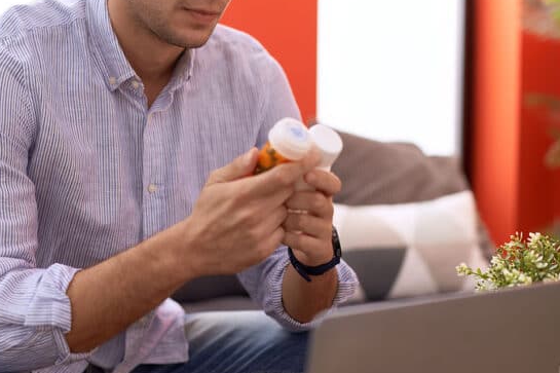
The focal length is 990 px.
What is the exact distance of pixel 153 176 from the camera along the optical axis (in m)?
1.57

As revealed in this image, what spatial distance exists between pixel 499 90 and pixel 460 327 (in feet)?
12.8

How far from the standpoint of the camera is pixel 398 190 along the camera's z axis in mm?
2865

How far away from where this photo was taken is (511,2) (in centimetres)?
453

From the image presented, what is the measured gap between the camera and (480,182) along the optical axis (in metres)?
4.70

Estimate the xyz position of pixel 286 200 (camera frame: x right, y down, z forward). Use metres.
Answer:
(0.01, 0.02, 1.21)

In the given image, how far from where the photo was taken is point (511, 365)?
883mm

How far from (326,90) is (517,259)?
2.84 meters

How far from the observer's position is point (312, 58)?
144 inches

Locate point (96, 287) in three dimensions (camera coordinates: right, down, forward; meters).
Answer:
(-0.24, 0.13, 1.28)

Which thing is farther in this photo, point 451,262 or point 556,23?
point 556,23

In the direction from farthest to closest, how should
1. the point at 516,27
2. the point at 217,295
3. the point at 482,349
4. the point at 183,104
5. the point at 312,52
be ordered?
the point at 516,27 → the point at 312,52 → the point at 217,295 → the point at 183,104 → the point at 482,349

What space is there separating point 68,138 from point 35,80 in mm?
101

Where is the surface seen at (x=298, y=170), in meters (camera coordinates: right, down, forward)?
(0.02, -0.02, 1.12)

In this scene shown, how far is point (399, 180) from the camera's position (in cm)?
289

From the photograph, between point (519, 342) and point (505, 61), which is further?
point (505, 61)

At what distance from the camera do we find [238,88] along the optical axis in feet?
5.63

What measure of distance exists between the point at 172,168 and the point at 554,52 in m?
3.53

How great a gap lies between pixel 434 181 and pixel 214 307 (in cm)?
87

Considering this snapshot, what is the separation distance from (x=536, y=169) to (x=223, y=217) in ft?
12.4

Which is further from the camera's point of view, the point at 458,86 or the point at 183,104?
the point at 458,86

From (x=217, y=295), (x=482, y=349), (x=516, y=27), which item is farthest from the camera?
(x=516, y=27)

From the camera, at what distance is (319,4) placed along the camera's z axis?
401 centimetres
